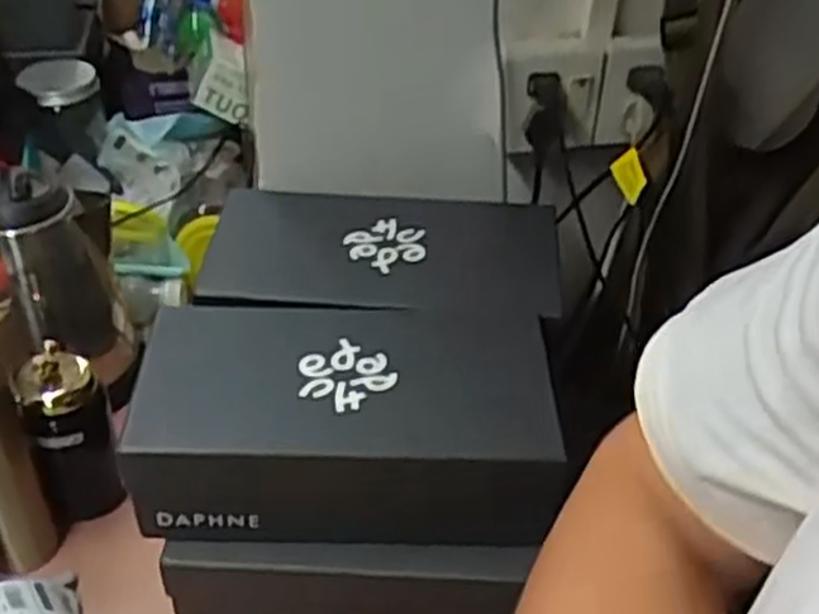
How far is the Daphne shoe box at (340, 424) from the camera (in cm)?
68.3
